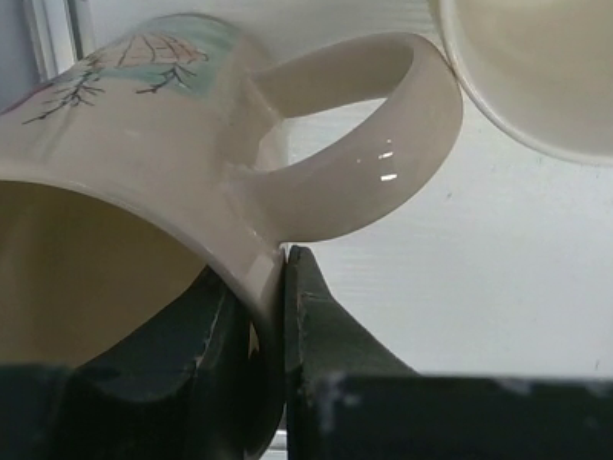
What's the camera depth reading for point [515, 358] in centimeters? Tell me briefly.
Around 30.0 cm.
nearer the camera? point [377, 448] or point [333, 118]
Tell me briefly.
Point [377, 448] is in front.
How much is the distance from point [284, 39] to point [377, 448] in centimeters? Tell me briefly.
Best guess: 20.4 cm.
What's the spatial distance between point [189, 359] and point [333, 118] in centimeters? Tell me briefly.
The distance is about 17.1 cm.
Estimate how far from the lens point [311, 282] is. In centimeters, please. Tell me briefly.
It's roughly 11.4 cm from the lens.
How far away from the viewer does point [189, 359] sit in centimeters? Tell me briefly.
That's 8.0 cm.
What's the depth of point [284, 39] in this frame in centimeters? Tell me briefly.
About 21.9 cm from the camera.
